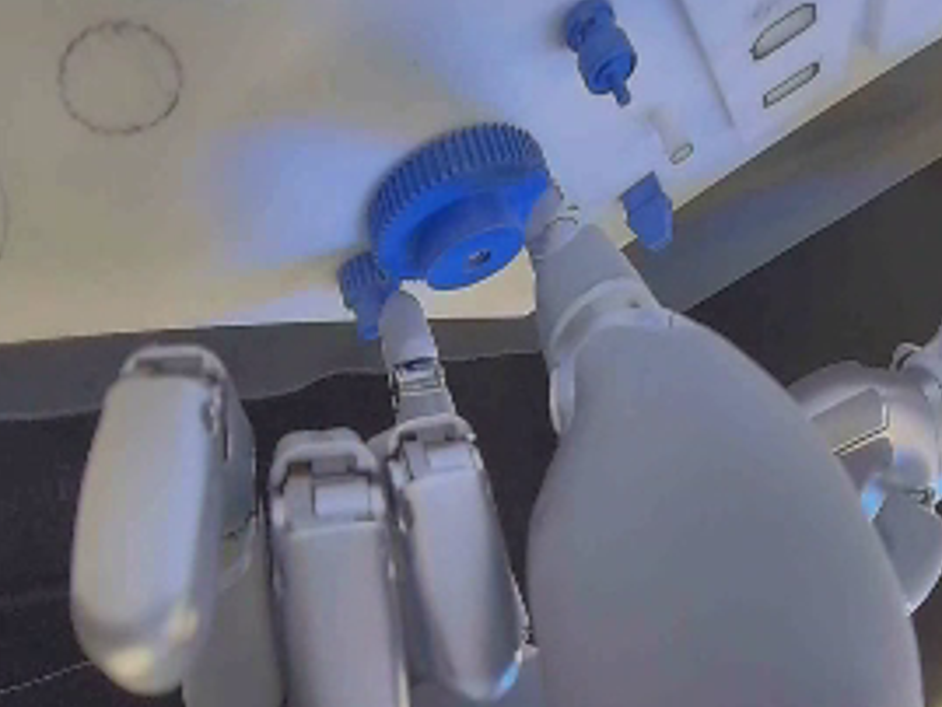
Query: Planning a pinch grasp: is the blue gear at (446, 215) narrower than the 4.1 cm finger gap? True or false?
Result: False
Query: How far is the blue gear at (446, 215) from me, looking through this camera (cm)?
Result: 13.2 cm
